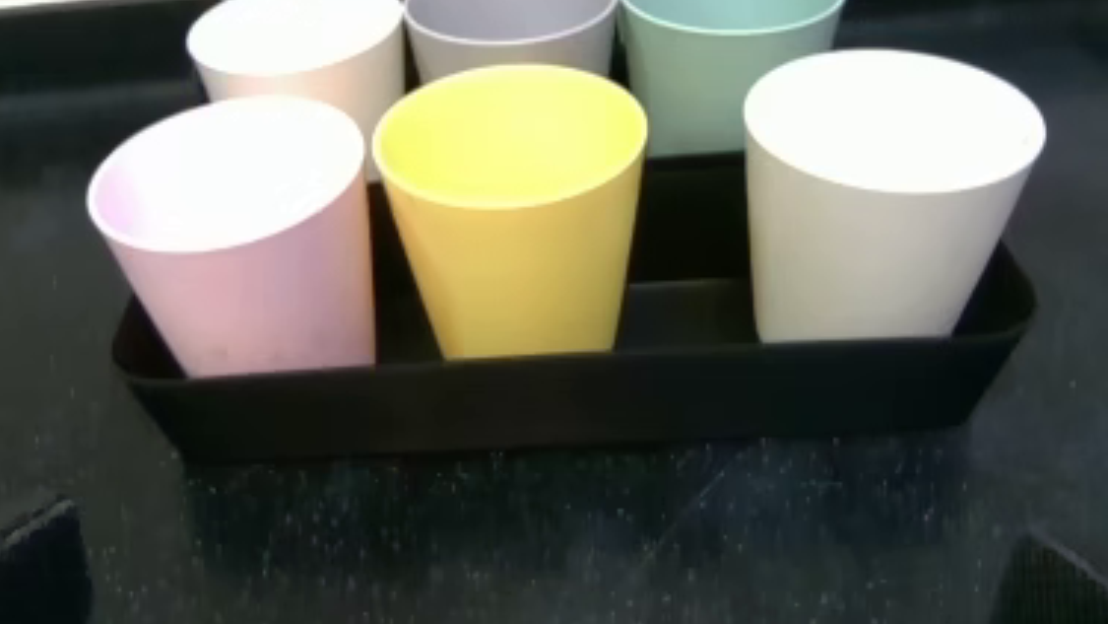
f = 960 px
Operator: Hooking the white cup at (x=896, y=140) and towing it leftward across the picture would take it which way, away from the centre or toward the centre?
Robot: toward the centre
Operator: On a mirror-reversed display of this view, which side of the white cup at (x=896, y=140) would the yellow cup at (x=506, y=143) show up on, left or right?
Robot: right
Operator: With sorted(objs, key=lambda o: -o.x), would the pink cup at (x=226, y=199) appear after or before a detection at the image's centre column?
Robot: after
